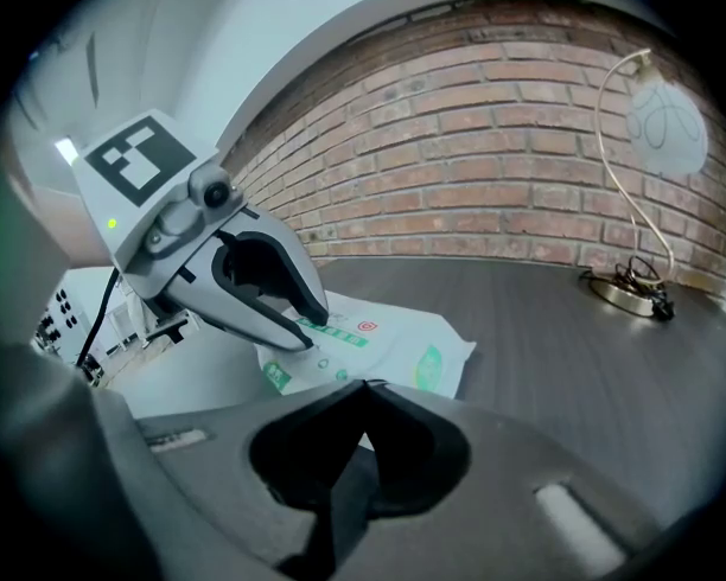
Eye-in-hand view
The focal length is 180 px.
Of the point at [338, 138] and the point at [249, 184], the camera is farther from the point at [249, 184].
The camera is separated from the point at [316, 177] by 21.7 inches.
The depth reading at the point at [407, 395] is 3.3 inches.
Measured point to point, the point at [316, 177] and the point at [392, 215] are 12.4 inches apart.
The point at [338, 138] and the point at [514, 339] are 25.2 inches apart.
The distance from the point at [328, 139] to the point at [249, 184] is 23.4 inches.
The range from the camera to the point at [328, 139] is 18.3 inches.
